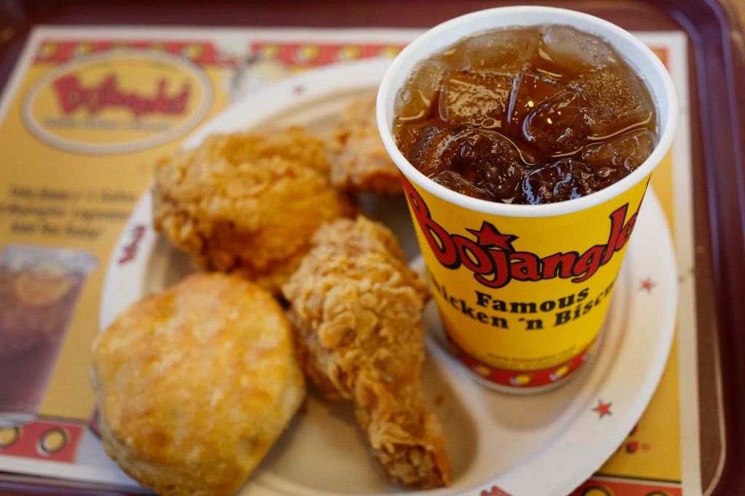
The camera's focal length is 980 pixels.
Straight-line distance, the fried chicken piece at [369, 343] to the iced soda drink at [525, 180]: 9.2 centimetres.
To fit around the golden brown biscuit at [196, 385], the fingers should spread 8.1 centimetres.
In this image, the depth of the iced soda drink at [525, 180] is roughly 28.5 centimetres.
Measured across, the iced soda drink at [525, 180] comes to 7.4 centimetres.
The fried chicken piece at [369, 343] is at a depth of 34.5 centimetres.
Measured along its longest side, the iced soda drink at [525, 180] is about 11.7 centimetres.
